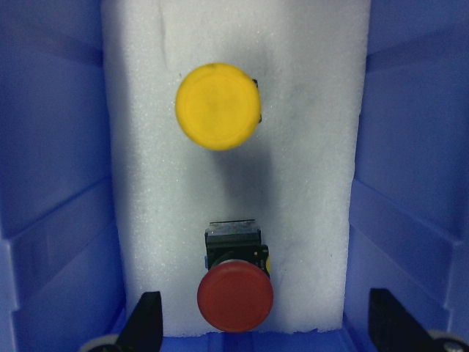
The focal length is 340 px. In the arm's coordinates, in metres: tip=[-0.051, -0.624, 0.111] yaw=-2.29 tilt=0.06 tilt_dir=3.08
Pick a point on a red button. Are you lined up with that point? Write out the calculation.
Red button: pixel (235, 295)
Going straight down, the gripper lands at: (261, 291)
Gap right in the image ~ -0.013 m
Gap up in the image ~ -0.002 m
Image right, in the arm's axes = (cos(yaw), sin(yaw)) = (cos(-2.29), sin(-2.29)) = (-0.659, -0.752)
Image up, in the arm's axes = (-sin(yaw), cos(yaw)) = (0.752, -0.659)
Move = gap right * image right + gap up * image up = -0.013 * (-0.659, -0.752) + (-0.002) * (0.752, -0.659) = (0.007, 0.011) m
New position = tip + move = (-0.051, -0.624) + (0.007, 0.011) = (-0.044, -0.613) m
Distance to move = sqrt(0.007**2 + 0.011**2) = 0.013 m
Lined up (within 0.02 m)? 0.013 < 0.02, so yes
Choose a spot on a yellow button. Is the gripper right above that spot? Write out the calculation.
Yellow button: pixel (217, 98)
Going straight down, the gripper lands at: (261, 291)
Gap right in the image ~ -0.019 m
Gap up in the image ~ 0.093 m
Image right, in the arm's axes = (cos(yaw), sin(yaw)) = (cos(-2.29), sin(-2.29)) = (-0.659, -0.752)
Image up, in the arm's axes = (-sin(yaw), cos(yaw)) = (0.752, -0.659)
Move = gap right * image right + gap up * image up = -0.019 * (-0.659, -0.752) + 0.093 * (0.752, -0.659) = (0.082, -0.047) m
New position = tip + move = (-0.051, -0.624) + (0.082, -0.047) = (0.031, -0.671) m
Distance to move = sqrt(0.082**2 + (-0.047)**2) = 0.095 m
Lined up (within 0.02 m)? 0.095 >= 0.02, so no
